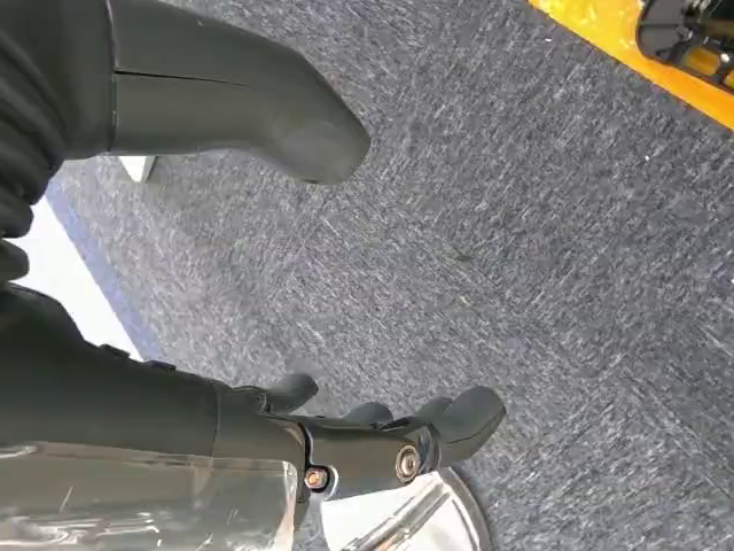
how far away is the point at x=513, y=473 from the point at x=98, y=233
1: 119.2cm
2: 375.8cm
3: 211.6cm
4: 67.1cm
1
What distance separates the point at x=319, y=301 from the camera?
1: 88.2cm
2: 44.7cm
1
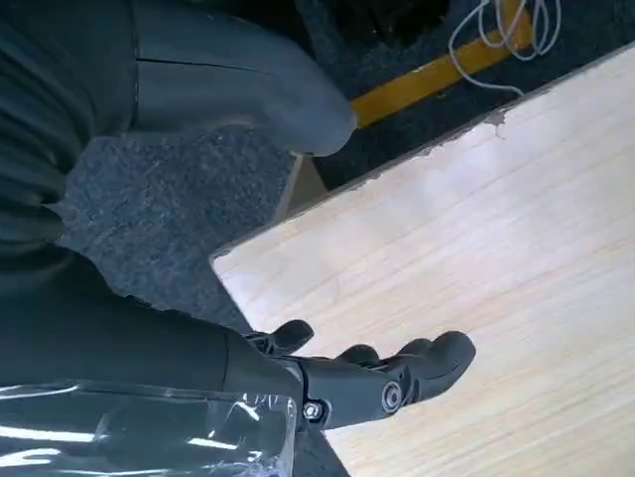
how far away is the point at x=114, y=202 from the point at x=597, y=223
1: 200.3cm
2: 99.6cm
2
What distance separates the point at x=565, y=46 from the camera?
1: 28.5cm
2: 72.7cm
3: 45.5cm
2
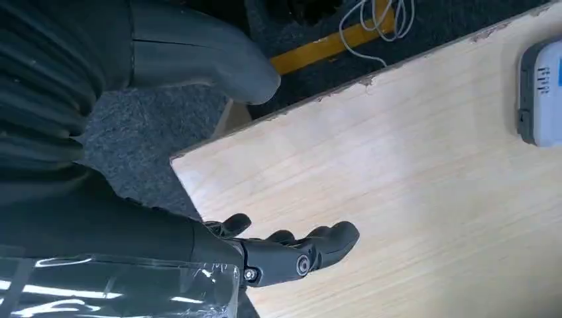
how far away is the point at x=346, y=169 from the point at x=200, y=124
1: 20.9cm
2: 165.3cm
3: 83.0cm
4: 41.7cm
3
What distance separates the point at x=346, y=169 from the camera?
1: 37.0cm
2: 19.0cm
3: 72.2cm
2
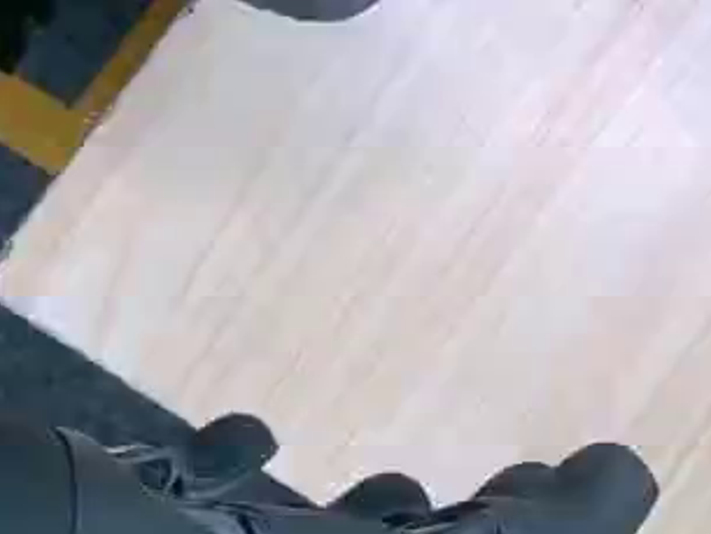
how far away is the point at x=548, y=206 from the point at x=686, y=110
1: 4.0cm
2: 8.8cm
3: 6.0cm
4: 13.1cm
1
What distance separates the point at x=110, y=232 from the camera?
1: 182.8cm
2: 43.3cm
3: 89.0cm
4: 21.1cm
4
